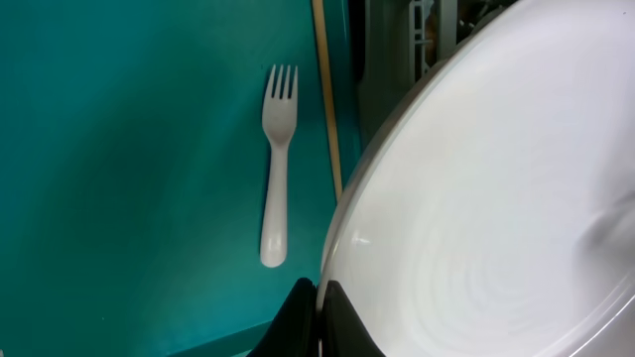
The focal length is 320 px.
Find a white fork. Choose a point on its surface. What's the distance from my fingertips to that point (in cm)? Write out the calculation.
Where the fingertips would meet: at (315, 292), depth ≈ 9.5 cm
White fork: at (279, 107), depth ≈ 23.2 cm
Ahead = object depth − fingertip depth = 23.2 − 9.5 = 13.7 cm
Right of the fingertips ≈ -2.7 cm
Down from the fingertips ≈ -8.5 cm
Straight-line distance = √(ahead² + right² + down²) = √(13.7² + (-2.7)² + (-8.5)²) = 16.3 cm
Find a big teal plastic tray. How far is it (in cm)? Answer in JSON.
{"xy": [135, 279], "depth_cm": 24.2}
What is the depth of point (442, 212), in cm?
11.6
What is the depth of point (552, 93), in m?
0.114
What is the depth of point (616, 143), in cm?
13.6
